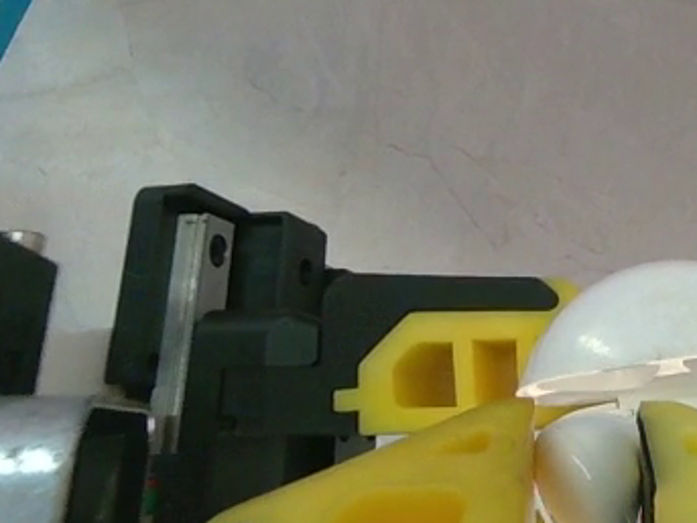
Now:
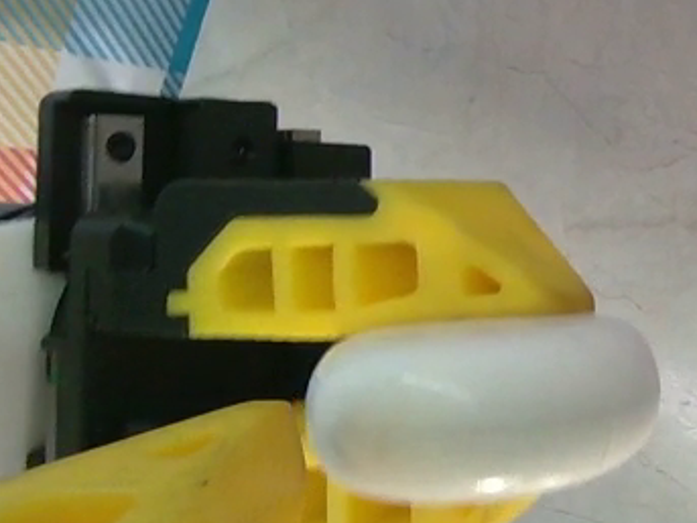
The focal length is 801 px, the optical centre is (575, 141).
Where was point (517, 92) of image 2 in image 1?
[396, 174]
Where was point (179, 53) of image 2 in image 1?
out of view
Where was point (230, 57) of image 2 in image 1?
[51, 74]
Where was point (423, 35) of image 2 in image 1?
[293, 92]
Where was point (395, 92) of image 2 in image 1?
[252, 150]
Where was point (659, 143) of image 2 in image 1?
[549, 255]
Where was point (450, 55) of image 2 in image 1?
[322, 120]
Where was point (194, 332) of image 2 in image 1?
moved
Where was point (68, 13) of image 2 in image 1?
out of view
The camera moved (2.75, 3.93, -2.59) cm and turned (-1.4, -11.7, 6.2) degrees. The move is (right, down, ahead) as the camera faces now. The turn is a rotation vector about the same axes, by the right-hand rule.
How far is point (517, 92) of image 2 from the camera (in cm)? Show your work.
Same point in image 1: (396, 174)
Lens distortion: small
Without the rotation = (396, 174) rotated by (1.4, 11.7, -6.2) degrees = (566, 164)
Shift in y = 164 − 92 = 72 px
Pixels from centre = 164 − 141 = 23 px
Depth = (focal length × move down − pixels from centre × move ahead) ÷ shift = (801 × 3.93 − 23 × (-2.59)) ÷ 72 = (3147.93 − (-59.57)) ÷ 72 = 3207.5 ÷ 72 = 44.5 cm
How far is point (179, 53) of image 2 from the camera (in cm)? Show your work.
Same point in image 1: out of view, so can't triangulate
Depth by eye ≈ 71.7 cm
